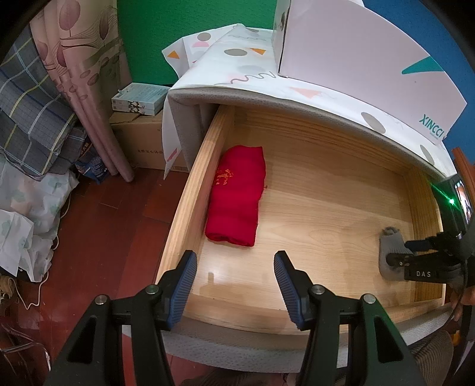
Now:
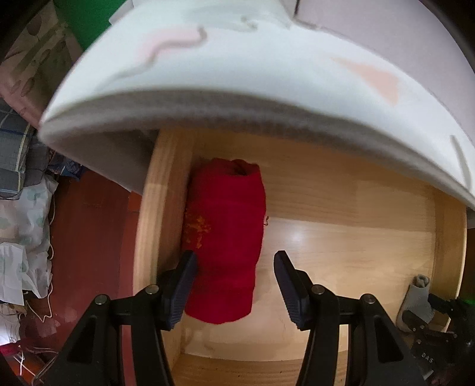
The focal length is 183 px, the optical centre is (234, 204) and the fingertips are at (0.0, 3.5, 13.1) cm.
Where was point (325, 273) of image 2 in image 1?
[311, 231]
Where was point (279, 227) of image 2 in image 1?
[275, 196]
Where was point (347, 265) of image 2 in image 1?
[329, 226]
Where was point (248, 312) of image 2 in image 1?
[252, 245]
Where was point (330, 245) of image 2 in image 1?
[314, 212]
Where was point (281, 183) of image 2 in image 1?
[278, 171]
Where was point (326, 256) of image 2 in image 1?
[311, 219]
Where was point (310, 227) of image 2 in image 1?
[298, 198]
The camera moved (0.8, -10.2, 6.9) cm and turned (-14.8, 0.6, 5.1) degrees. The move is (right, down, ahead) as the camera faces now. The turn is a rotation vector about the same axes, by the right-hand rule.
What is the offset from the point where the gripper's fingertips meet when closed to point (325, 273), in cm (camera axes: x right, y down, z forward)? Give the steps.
Same point in image 1: (311, 231)
Lens distortion: too large to triangulate
Estimated depth ≈ 16.0 cm
Right of the camera ≈ 9.3 cm
Down from the camera ≈ 7.0 cm
From the fingertips = (right, down, depth) − fingertips = (9.3, 7.0, 16.0) − (0.0, 3.5, 13.1) = (9.3, 3.5, 2.9) cm
If I closed now, would that point be between the fingertips? no
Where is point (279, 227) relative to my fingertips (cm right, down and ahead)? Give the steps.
Same point in image 1: (275, 196)
Lens distortion: small
With the camera's turn undone = (275, 196) rotated by (14.8, -0.6, -5.1) degrees = (272, 143)
Disparity in y = 143 − 227 = -84 px
Pixels from centre = 143 − 204 = -61 px
Depth = (focal length × move down − pixels from centre × move ahead) ÷ disparity = (183 × (-10.2) − (-61) × 6.9) ÷ (-84) = (-1866.6 − (-420.9)) ÷ (-84) = -1445.7 ÷ (-84) = 17.2 cm
Right of the camera = (x − centre x) × depth ÷ focal length = (279 − 234) × 17.2 ÷ 183 = 4.2 cm
Down from the camera = (y − centre y) × depth ÷ focal length = (227 − 204) × 17.2 ÷ 183 = 2.2 cm
From the fingertips = (right, down, depth) − fingertips = (4.2, 2.2, 17.2) − (0.0, 3.5, 13.1) = (4.2, -1.3, 4.1) cm
If I closed now, would that point be between the fingertips? no
